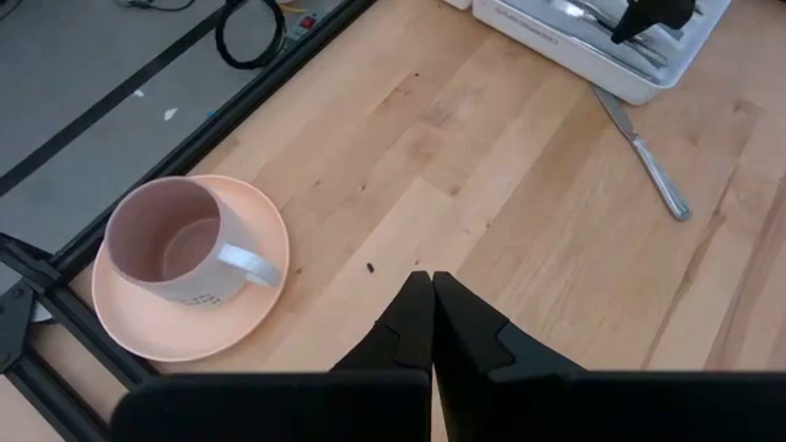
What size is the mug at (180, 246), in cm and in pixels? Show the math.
Actual size ≈ 12.1 cm
Edge pixels: (128, 194), (230, 297)
Size in the image = √((230 - 128)² + (297 - 194)²) = 145 px
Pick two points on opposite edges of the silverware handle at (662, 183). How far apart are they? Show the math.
Actual size ≈ 10.4 cm
Edge pixels: (634, 140), (686, 219)
Size in the image = √((686 - 634)² + (219 - 140)²) = 95 px
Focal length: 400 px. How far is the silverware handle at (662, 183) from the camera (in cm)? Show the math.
Depth = focal length · actual size / size in the image = 400 · 10.4 / 95 = 43.8 cm
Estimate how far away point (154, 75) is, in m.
1.611
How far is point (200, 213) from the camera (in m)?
0.391
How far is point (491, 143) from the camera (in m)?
0.459
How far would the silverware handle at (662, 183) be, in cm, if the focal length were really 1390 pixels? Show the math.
Depth = focal length · actual size / size in the image = 1390 · 10.4 / 95 = 152.2 cm
